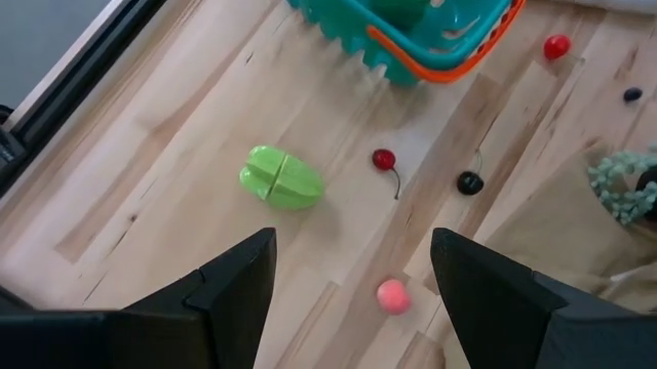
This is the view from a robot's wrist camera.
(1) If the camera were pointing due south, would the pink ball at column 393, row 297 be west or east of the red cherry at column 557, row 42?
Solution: East
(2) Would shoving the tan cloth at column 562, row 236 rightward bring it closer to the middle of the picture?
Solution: No
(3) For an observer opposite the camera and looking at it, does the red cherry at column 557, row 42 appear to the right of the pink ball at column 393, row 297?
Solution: No
